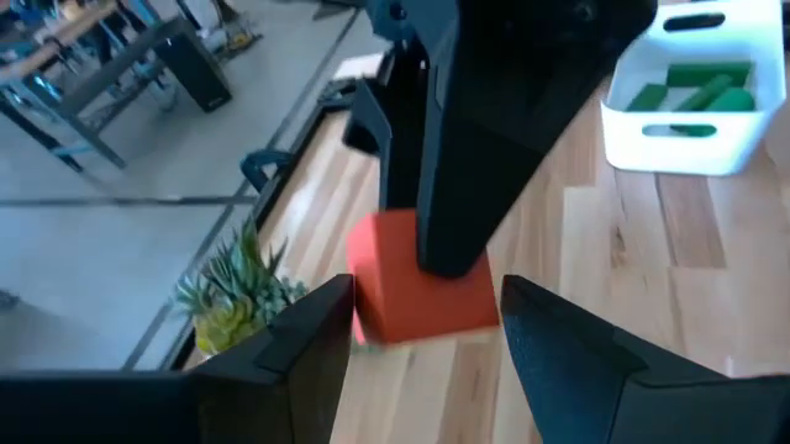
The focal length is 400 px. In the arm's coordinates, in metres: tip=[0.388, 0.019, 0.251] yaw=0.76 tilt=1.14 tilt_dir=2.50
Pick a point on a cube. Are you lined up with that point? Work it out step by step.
Cube: at (412, 296)
Spot straight below the gripper: (434, 295)
Offset right in the image ≈ -0.002 m
Offset up in the image ≈ -0.008 m
Image right, in the arm's axes = (cos(yaw), sin(yaw)) = (cos(0.76), sin(0.76)) = (0.725, 0.689)
Image up, in the arm's axes = (-sin(yaw), cos(yaw)) = (-0.689, 0.725)
Move = offset right * image right + offset up * image up = -0.002 * (0.725, 0.689) + (-0.008) * (-0.689, 0.725) = (0.004, -0.007) m
Target = tip + move = (0.388, 0.019) + (0.004, -0.007) = (0.392, 0.012) m
Length of the move = sqrt(0.004^2 + (-0.007)^2) = 0.008 m
Lined up (within 0.02 m)? 0.008 < 0.02, so yes
